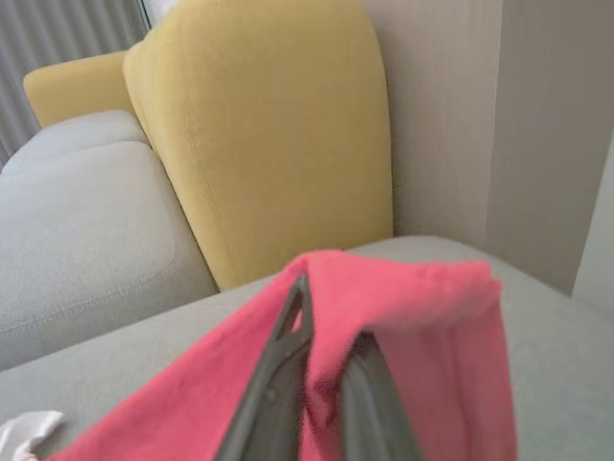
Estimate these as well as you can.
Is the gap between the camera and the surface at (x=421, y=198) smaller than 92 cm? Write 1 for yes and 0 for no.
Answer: 1
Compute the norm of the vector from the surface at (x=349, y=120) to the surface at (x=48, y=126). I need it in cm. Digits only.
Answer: 241.7
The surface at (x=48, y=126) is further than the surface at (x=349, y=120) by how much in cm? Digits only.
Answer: 174.8
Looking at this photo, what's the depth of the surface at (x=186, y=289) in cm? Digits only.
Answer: 56.7
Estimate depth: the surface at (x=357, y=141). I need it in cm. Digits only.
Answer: 52.0
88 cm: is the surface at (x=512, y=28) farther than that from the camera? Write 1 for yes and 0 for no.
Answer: 0
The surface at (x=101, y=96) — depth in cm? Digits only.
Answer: 241.3
